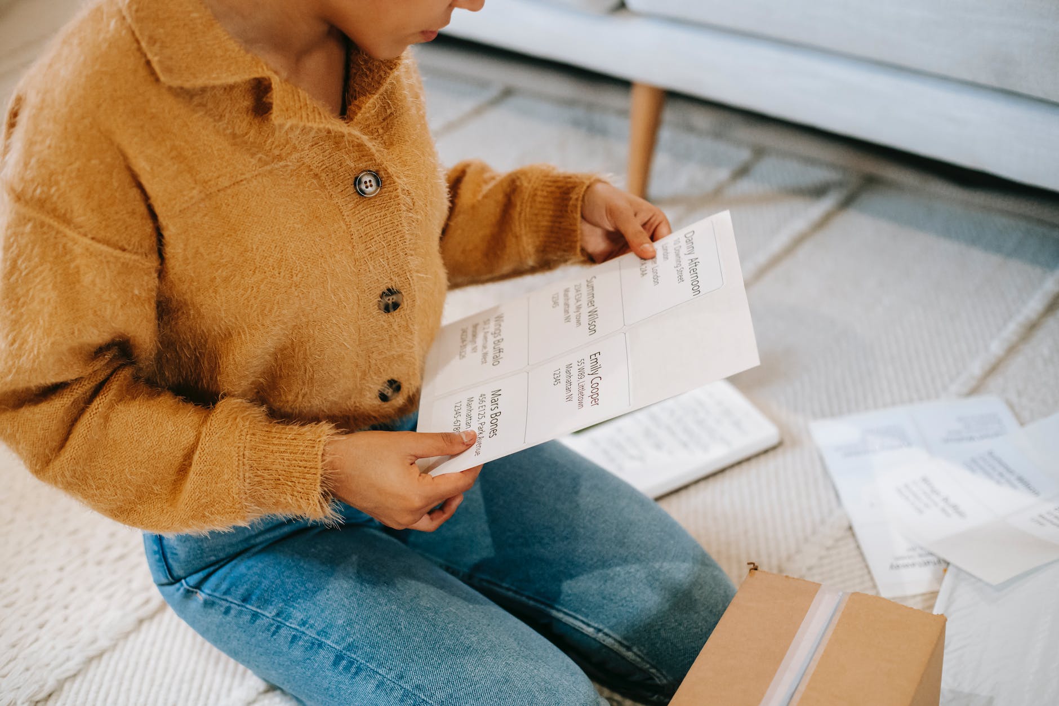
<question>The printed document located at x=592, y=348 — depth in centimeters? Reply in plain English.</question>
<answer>Approximately 91.5 centimeters.</answer>
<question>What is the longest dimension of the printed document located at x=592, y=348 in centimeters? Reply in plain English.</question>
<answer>Somewhere around 27.2 centimeters.</answer>
